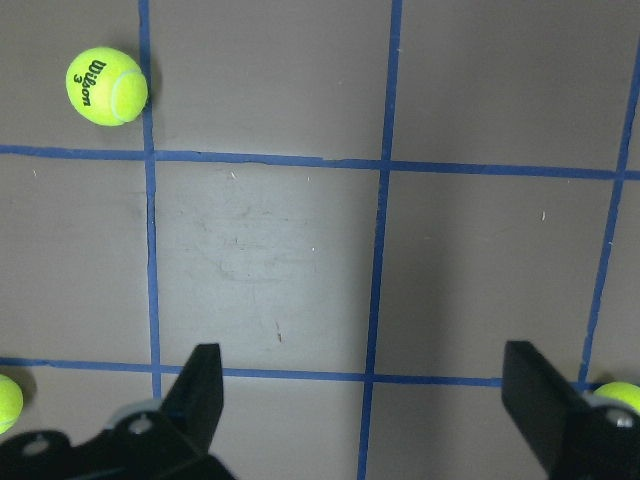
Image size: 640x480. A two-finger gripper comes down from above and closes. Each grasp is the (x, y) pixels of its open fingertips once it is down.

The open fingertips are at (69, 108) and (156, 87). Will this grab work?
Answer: Yes

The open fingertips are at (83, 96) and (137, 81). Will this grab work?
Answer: No

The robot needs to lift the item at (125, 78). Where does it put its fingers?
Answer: [[105, 136], [116, 37]]

